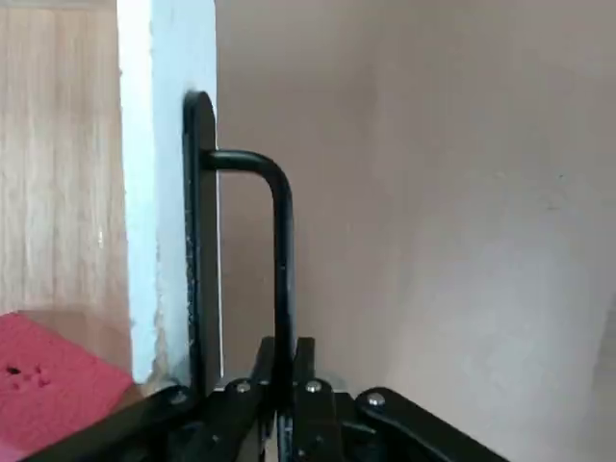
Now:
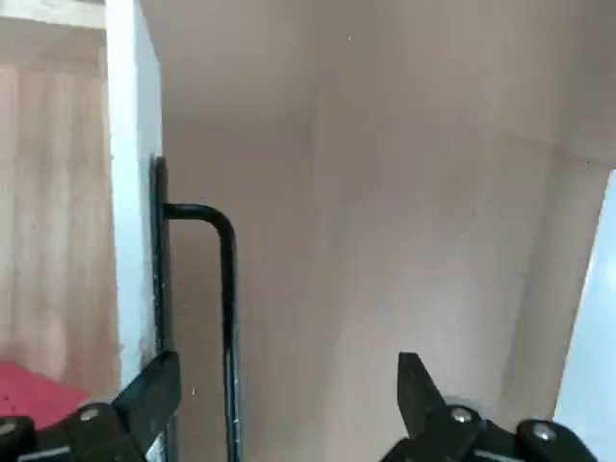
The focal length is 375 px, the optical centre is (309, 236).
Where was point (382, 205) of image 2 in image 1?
[453, 169]
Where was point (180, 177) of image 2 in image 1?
[235, 143]
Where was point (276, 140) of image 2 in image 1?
[336, 99]
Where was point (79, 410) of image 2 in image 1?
on the gripper
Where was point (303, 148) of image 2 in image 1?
[365, 108]
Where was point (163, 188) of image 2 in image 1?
moved
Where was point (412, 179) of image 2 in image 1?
[487, 139]
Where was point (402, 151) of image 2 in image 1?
[476, 108]
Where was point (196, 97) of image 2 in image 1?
[251, 56]
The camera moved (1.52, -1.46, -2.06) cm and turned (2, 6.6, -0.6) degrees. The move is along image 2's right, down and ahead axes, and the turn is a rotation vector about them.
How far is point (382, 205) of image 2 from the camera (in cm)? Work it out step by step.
Same point in image 1: (453, 169)
Lens distortion: small
Corrected for the turn = (453, 169) rotated by (-2, -6.6, 0.6) degrees = (405, 186)
Disparity in x = 405 - 382 = 23 px
Pixels from centre = 405 - 309 = 96 px
Depth = (focal length × move right - pixels from centre × move ahead) / disparity = (375 × 1.52 - 96 × (-2.06)) / 23 = (570 - (-197.76)) / 23 = 767.76 / 23 = 33.4 cm
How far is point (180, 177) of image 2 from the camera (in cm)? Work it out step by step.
Same point in image 1: (235, 143)
Lens distortion: small
Corrected for the turn = (235, 143) rotated by (-2, -6.6, 0.6) degrees = (191, 153)
Disparity in y = 153 - 177 = -24 px
Pixels from centre = 153 - 236 = -83 px
Depth = (focal length × move down - pixels from centre × move ahead) / disparity = (375 × (-1.46) - (-83) × (-2.06)) / (-24) = (-547.5 - 170.98) / (-24) = -718.48 / (-24) = 29.9 cm
